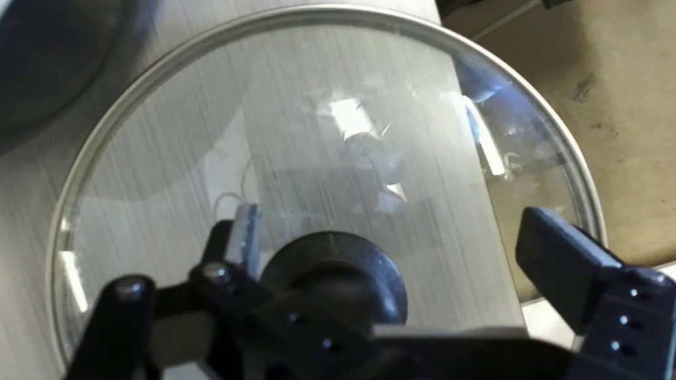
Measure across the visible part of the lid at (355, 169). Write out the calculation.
True span ≈ 23.6 cm
Edge pixels: (63, 190), (580, 154)
Apparent span = √((580 - 63)² + (190 - 154)²) = 518 px
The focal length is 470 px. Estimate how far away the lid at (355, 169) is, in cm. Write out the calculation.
Distance from the camera = focal length · true span / apparent span = 470 · 23.6 / 518 = 21.4 cm
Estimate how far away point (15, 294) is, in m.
0.226
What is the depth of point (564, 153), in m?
0.214
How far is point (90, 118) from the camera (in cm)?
22.1
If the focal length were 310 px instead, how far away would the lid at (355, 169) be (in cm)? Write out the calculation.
Distance from the camera = focal length · true span / apparent span = 310 · 23.6 / 518 = 14.1 cm
